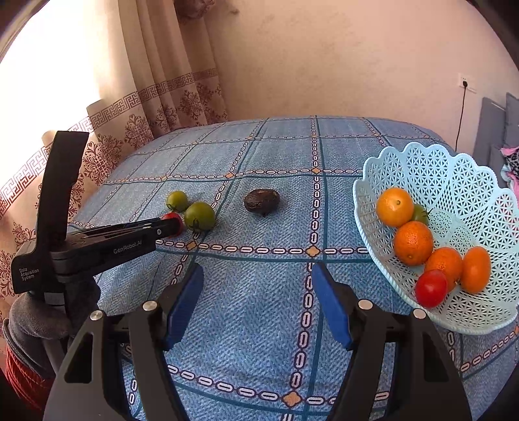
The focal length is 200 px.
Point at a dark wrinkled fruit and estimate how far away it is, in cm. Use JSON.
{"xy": [262, 200], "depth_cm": 20.4}
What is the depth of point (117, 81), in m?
0.41
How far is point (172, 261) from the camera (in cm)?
19.6
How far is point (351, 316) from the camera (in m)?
0.07
